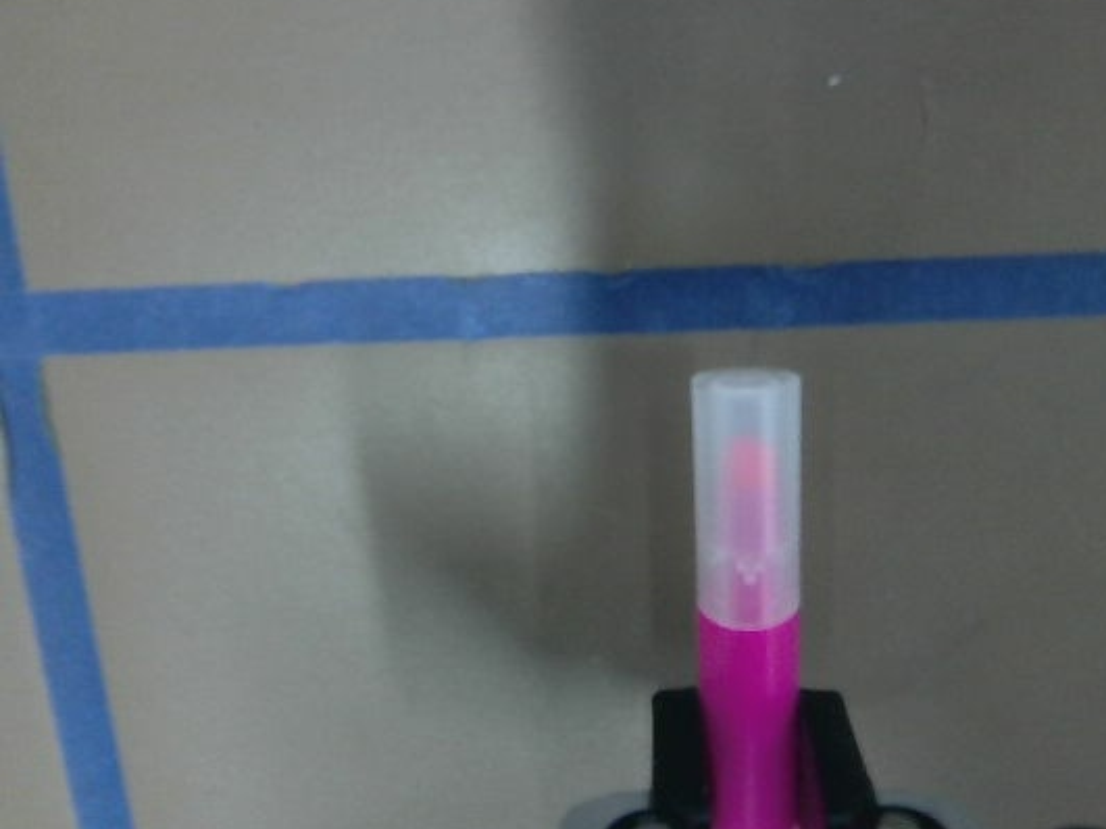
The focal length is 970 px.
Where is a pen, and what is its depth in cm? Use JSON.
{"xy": [746, 411], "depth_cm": 14.3}
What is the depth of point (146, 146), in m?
0.143
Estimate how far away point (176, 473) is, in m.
0.155
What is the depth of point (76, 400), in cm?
15.2
